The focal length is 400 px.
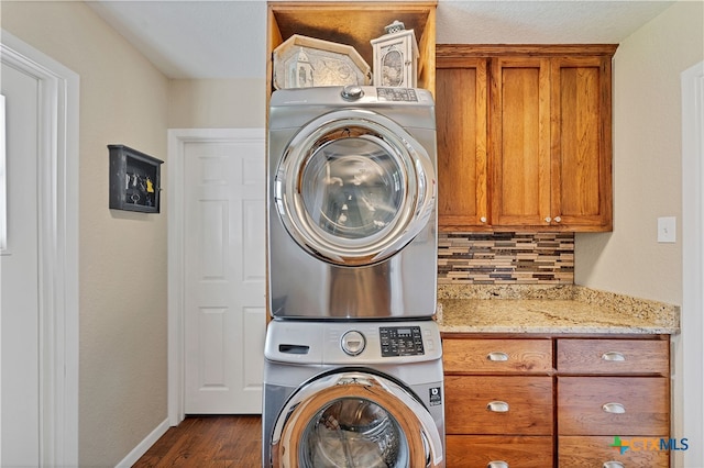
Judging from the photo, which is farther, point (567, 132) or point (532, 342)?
point (567, 132)

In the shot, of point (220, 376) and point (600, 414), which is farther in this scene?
point (220, 376)

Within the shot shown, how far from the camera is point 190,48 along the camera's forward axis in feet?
7.54

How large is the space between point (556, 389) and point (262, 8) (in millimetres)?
2182

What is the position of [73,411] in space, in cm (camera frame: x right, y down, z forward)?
(-126, 80, 181)

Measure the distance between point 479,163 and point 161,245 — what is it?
2058 millimetres

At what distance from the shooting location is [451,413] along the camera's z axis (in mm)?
1759

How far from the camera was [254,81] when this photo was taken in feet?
9.02

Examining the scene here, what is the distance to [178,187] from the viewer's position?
2787 mm

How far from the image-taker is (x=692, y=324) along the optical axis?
66.8 inches

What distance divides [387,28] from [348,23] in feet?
0.68

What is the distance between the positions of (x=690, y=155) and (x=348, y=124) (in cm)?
147

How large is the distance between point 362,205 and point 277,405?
82 cm

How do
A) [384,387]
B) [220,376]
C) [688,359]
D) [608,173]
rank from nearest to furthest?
1. [384,387]
2. [688,359]
3. [608,173]
4. [220,376]

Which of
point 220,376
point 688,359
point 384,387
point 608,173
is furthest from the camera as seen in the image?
point 220,376

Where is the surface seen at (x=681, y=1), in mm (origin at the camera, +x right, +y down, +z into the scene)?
(1442, -1018, 1751)

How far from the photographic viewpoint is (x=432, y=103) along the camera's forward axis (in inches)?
62.7

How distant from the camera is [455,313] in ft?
6.79

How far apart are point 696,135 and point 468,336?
4.20ft

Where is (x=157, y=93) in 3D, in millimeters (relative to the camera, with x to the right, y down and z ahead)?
(-1261, -911, 2600)

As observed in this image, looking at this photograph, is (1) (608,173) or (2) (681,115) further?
(1) (608,173)

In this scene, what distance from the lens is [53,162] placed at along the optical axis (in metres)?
1.72

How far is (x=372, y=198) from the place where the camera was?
1.58 meters
